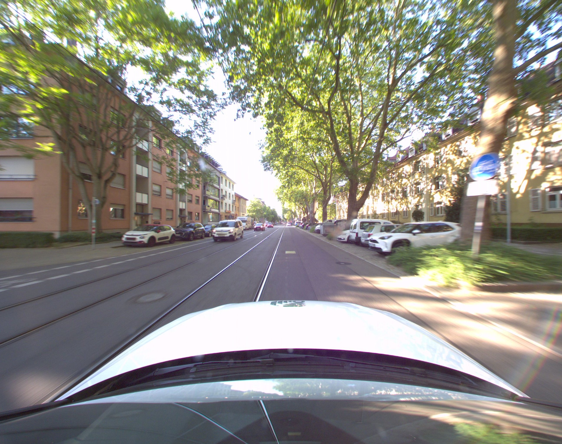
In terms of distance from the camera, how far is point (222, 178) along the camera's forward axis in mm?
52418

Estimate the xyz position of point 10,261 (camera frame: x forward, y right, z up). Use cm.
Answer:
(865, -1131, -166)

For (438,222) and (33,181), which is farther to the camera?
(33,181)

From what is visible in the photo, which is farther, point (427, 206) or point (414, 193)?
point (414, 193)

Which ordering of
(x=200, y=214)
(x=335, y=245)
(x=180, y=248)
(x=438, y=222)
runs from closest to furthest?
(x=438, y=222)
(x=180, y=248)
(x=335, y=245)
(x=200, y=214)

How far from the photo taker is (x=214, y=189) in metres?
49.5

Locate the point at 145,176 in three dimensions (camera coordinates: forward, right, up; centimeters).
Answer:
(2315, -1536, 477)

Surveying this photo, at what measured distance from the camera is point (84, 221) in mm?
16385

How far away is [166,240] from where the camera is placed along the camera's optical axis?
15556mm

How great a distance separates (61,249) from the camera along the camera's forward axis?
38.7 ft

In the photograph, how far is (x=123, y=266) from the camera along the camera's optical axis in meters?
7.37

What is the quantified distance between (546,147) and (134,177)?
33957 millimetres

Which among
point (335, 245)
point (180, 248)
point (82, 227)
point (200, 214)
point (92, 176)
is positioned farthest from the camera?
point (200, 214)

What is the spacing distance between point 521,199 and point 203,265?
2240 centimetres

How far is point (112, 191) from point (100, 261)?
540 inches

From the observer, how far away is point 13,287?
5079mm

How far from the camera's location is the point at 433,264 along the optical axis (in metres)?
5.56

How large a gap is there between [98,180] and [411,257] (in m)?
19.1

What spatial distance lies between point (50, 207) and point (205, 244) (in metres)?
11.0

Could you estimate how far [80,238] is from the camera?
543 inches

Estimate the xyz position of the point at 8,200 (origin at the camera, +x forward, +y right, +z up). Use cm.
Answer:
(1478, -1944, 141)

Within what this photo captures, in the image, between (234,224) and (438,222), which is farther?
(234,224)

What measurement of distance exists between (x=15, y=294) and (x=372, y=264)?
976 cm
